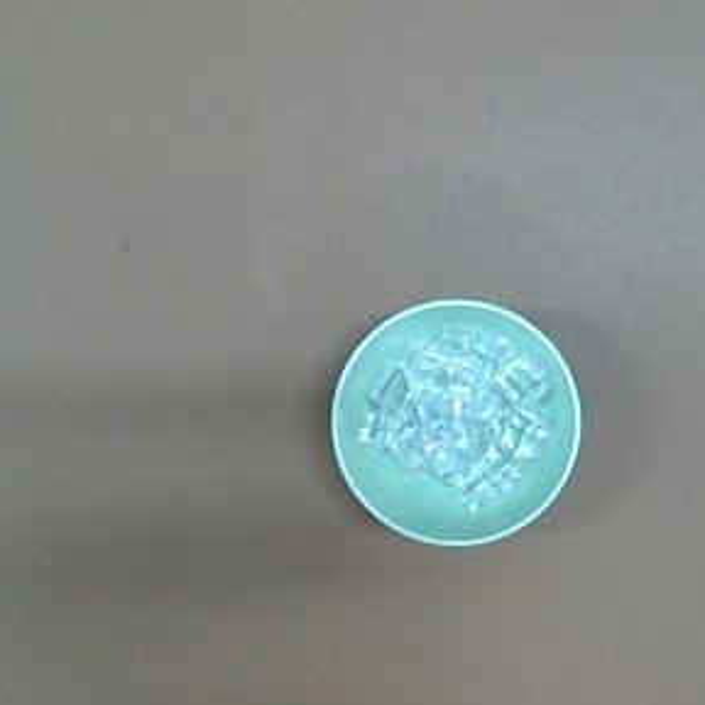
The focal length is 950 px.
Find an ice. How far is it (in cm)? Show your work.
Location: (456, 417)
Edges: (394, 365), (539, 457)
Size in the image = sqrt((539 - 394)^2 + (457 - 365)^2) = 172 px
Real size ≈ 9.7 cm
Depth = focal length * real size / size in the image = 950 * 9.7 / 172 = 53.6 cm
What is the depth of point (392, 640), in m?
0.58
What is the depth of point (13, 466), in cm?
56.7
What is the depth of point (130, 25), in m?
0.53
